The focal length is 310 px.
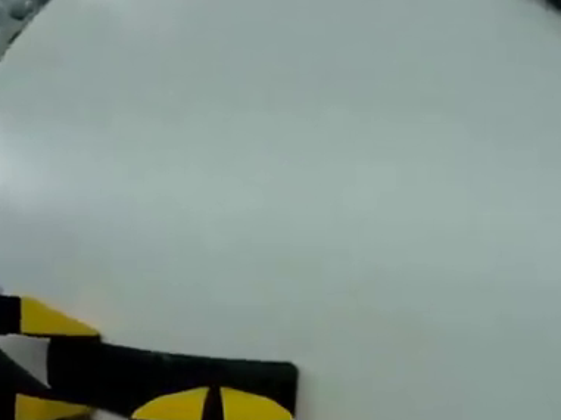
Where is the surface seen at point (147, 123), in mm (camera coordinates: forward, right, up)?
(214, -97, 68)

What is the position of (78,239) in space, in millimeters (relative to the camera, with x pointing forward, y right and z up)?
(186, -141, -19)

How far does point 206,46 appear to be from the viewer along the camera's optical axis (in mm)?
237

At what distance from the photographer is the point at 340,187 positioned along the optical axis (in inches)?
6.32

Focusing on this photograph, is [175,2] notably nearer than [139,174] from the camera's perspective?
No

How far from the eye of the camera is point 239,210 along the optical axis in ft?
0.550

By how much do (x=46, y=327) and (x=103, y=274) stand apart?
2.59 inches

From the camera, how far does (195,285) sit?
0.156 metres

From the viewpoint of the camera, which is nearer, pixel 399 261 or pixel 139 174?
pixel 399 261

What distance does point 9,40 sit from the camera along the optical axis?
4.865 ft

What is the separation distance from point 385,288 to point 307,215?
0.173 ft

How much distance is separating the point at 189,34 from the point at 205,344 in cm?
26.3

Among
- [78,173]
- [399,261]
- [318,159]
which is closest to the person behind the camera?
[399,261]

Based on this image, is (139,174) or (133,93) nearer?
(139,174)

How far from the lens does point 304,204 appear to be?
16.1 cm

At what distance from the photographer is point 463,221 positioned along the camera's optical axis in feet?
0.459

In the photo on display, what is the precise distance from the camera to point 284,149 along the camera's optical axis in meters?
0.177

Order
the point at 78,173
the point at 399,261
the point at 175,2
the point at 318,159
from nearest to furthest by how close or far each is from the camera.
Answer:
1. the point at 399,261
2. the point at 318,159
3. the point at 78,173
4. the point at 175,2

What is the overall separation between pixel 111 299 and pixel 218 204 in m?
0.088

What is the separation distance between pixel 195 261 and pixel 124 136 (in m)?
0.126

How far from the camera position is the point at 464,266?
13.2 cm

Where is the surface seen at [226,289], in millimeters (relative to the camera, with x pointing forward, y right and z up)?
(151, -27, -40)
